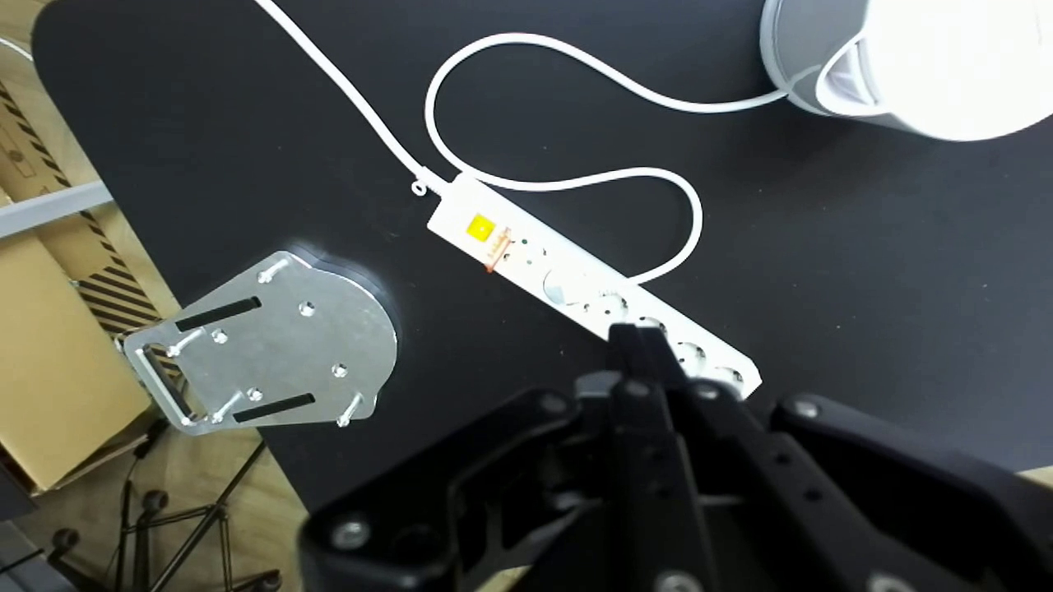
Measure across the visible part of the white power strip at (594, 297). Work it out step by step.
Real size: about 5.8 cm
Edges: (577, 323), (613, 269)
Size in pixels = sqrt((613 - 577)^2 + (323 - 269)^2) = 65 px
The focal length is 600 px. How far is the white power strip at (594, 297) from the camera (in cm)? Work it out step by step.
Depth = focal length * real size / size in pixels = 600 * 5.8 / 65 = 53.5 cm
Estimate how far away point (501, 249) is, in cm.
51.0
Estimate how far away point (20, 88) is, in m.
1.284
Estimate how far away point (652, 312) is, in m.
0.537
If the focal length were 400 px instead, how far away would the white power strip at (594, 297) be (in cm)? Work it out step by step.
Depth = focal length * real size / size in pixels = 400 * 5.8 / 65 = 35.7 cm
